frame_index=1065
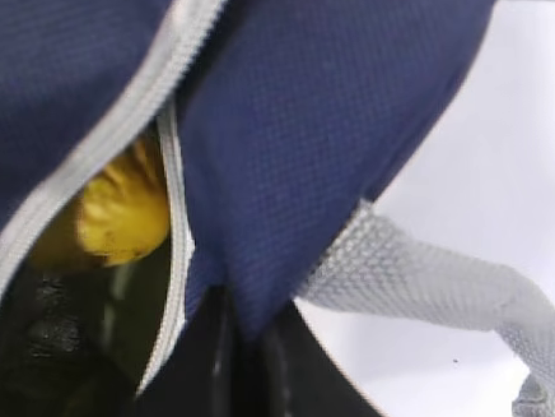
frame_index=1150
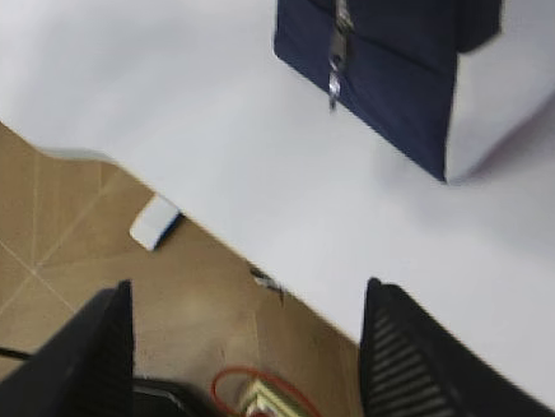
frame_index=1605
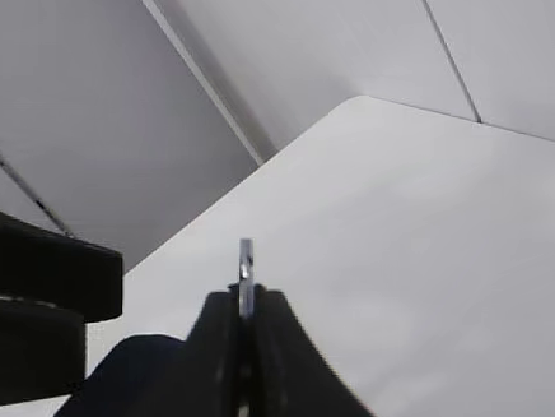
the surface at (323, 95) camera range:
79 cm
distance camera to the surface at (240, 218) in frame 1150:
38 cm
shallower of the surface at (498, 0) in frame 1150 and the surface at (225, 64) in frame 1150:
The surface at (498, 0) in frame 1150
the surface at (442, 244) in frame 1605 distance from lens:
47 cm
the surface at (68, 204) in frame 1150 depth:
134 cm
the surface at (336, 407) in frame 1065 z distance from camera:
8 cm
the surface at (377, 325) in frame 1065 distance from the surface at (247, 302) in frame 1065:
26 cm
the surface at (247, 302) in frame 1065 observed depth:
10 cm
